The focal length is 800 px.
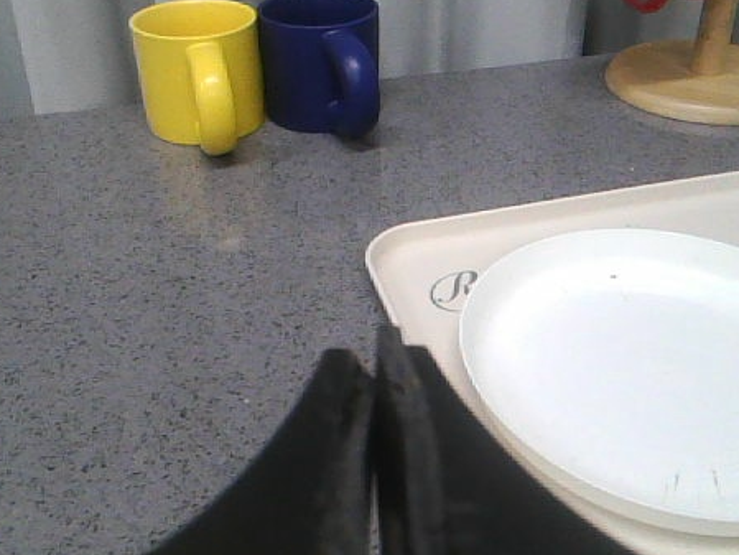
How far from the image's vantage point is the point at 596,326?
397 mm

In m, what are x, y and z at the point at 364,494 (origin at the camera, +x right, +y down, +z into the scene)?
(-0.001, 0.025, 0.096)

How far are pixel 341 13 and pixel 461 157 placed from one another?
0.151 metres

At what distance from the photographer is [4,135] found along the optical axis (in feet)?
1.924

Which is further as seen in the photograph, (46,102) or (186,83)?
(46,102)

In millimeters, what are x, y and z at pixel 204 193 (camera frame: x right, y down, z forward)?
(-105, -54, 513)

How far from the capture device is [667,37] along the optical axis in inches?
27.84

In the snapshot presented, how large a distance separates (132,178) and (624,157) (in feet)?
1.078

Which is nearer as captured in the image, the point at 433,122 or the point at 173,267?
the point at 173,267

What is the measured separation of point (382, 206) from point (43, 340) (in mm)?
206

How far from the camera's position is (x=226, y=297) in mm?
425

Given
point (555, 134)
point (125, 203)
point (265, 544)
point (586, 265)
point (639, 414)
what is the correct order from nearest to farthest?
1. point (265, 544)
2. point (639, 414)
3. point (586, 265)
4. point (125, 203)
5. point (555, 134)

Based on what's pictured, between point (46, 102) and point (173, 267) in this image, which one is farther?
point (46, 102)

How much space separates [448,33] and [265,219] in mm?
285

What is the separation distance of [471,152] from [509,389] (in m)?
0.233

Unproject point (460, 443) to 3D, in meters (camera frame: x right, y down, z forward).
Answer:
(0.010, 0.018, 0.090)

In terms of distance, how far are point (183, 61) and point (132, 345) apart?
0.218 m

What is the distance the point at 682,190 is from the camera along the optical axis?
1.600 ft

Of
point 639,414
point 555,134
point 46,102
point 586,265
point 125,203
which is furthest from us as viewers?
point 46,102

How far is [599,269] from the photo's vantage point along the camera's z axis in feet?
1.405

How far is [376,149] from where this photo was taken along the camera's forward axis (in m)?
0.559

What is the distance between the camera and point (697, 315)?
0.402 m

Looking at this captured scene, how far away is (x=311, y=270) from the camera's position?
17.46 inches
